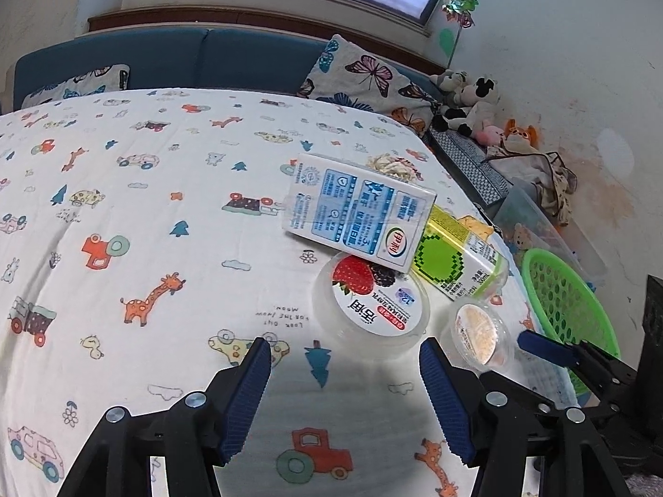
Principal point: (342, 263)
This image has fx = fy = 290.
Query: quick one: x, y, z of the yellow-green bottle from the camera in m? axes x right, y down, z forward.
Result: (0.098, -0.010, 0.235)
